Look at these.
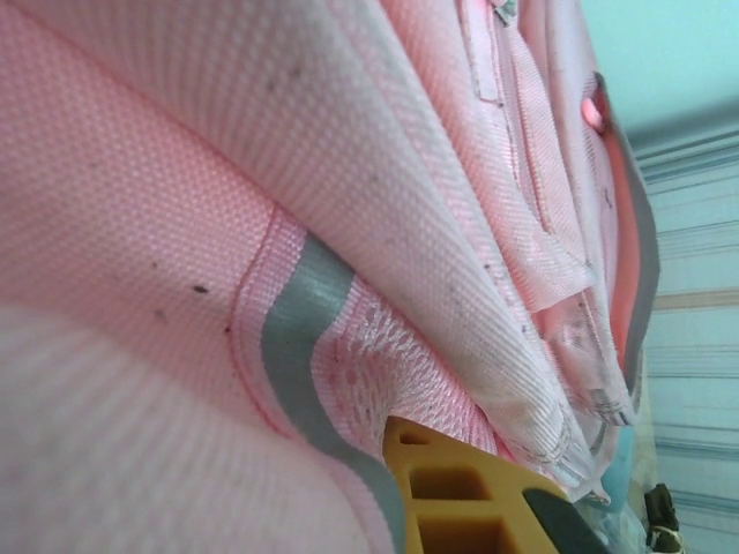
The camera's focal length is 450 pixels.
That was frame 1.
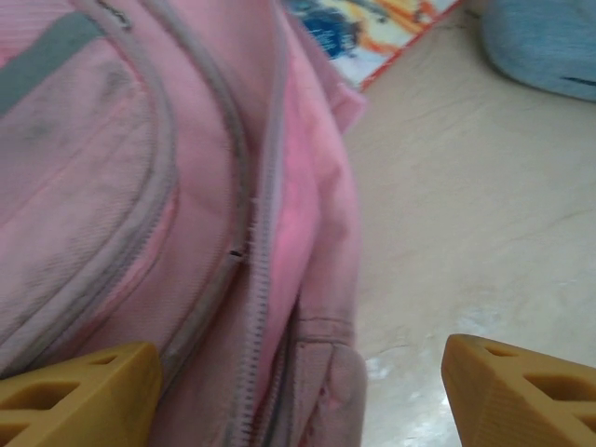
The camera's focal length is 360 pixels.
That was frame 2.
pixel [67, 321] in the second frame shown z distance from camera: 9 cm
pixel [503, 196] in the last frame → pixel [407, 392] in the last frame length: 12 cm
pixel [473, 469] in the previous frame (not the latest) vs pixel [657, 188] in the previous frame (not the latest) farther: pixel [657, 188] in the previous frame (not the latest)
